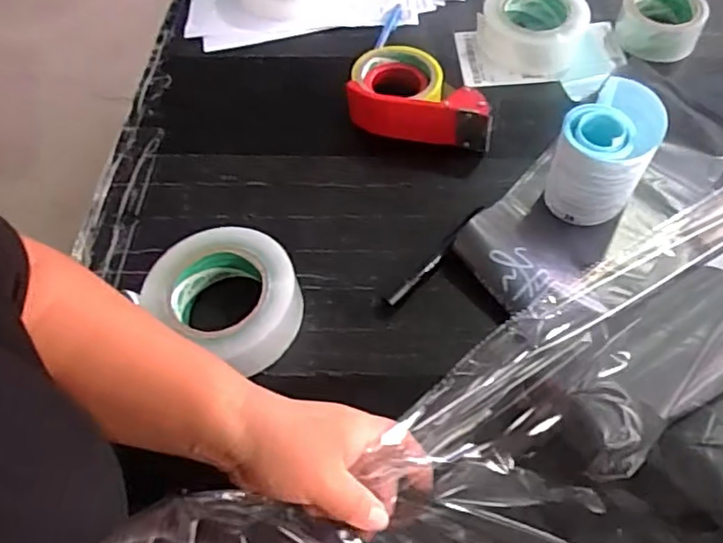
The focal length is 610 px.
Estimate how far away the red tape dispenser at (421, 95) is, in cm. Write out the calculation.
Edges: (345, 89), (490, 110)
Real size: about 16.2 cm
Size in pixels = sqrt((490 - 345)^2 + (110 - 89)^2) = 147 px
Distance from the camera = focal length * real size / size in pixels = 610 * 16.2 / 147 = 67.2 cm
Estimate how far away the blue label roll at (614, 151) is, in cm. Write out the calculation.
Edges: (641, 83), (562, 220)
Real size: about 15.4 cm
Size in pixels = sqrt((641 - 562)^2 + (220 - 83)^2) = 158 px
Distance from the camera = focal length * real size / size in pixels = 610 * 15.4 / 158 = 59.5 cm
